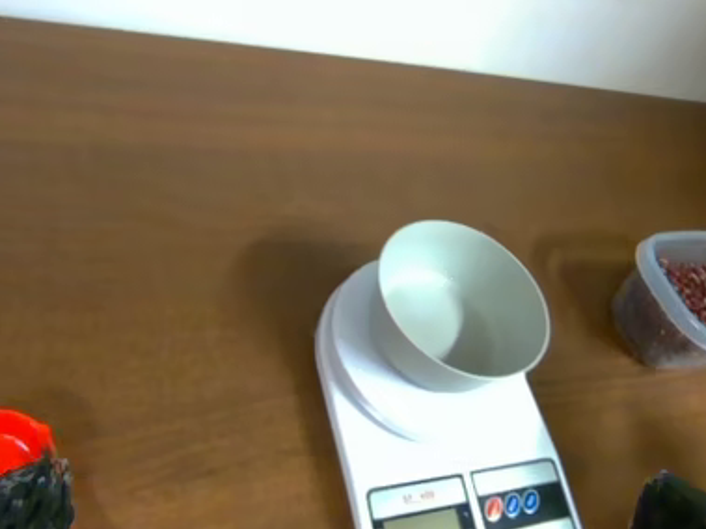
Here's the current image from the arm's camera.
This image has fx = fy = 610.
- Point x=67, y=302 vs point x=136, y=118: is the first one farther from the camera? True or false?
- false
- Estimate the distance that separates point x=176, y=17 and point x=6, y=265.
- about 30.0 centimeters
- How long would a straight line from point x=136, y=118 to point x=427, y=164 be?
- about 26.8 centimeters
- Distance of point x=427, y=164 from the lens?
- about 59.7 centimeters
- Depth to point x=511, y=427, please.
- about 40.7 centimeters
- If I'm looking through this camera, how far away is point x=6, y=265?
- about 38.3 centimeters
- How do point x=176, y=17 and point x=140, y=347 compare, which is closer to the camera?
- point x=140, y=347
